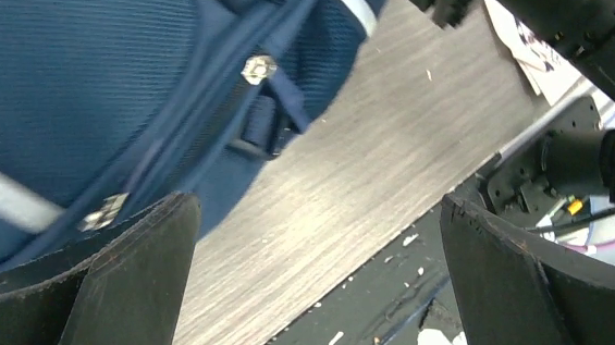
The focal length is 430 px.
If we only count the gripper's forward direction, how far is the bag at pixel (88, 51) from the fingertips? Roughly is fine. 4 centimetres
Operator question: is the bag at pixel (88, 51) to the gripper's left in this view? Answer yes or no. yes
